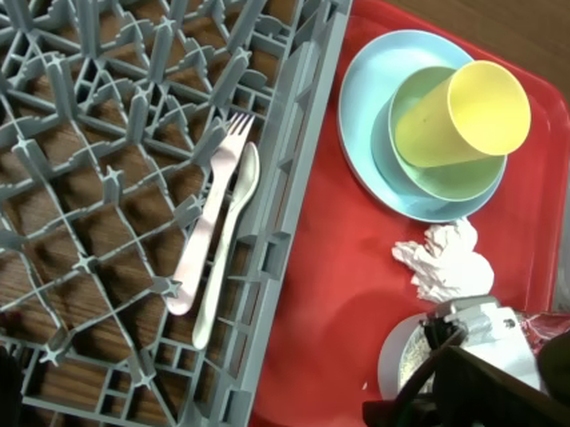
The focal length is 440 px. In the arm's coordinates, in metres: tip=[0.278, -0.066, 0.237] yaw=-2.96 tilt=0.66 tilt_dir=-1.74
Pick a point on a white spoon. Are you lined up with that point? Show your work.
White spoon: pixel (248, 168)
Going straight down, the gripper lands at: (143, 309)
Error right in the image ≈ 0.076 m
Error up in the image ≈ 0.109 m
Image right, in the arm's axes = (cos(yaw), sin(yaw)) = (cos(-2.96), sin(-2.96)) = (-0.984, -0.181)
Image up, in the arm's axes = (-sin(yaw), cos(yaw)) = (0.181, -0.984)
Move = error right × image right + error up × image up = 0.076 × (-0.984, -0.181) + 0.109 × (0.181, -0.984) = (-0.055, -0.121) m
Target = tip + move = (0.278, -0.066) + (-0.055, -0.121) = (0.223, -0.187) m
Length of the move = √((-0.055)² + (-0.121)²) = 0.133 m
Lined up (within 0.02 m)? 0.133 ≥ 0.02, so no
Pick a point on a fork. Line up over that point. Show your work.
Fork: pixel (198, 246)
Going straight down, the gripper lands at: (143, 309)
Error right in the image ≈ 0.035 m
Error up in the image ≈ 0.046 m
Image right, in the arm's axes = (cos(yaw), sin(yaw)) = (cos(-2.96), sin(-2.96)) = (-0.984, -0.181)
Image up, in the arm's axes = (-sin(yaw), cos(yaw)) = (0.181, -0.984)
Move = error right × image right + error up × image up = 0.035 × (-0.984, -0.181) + 0.046 × (0.181, -0.984) = (-0.026, -0.052) m
Target = tip + move = (0.278, -0.066) + (-0.026, -0.052) = (0.252, -0.118) m
Length of the move = √((-0.026)² + (-0.052)²) = 0.058 m
Lined up already (within 0.02 m)? 0.058 ≥ 0.02, so no
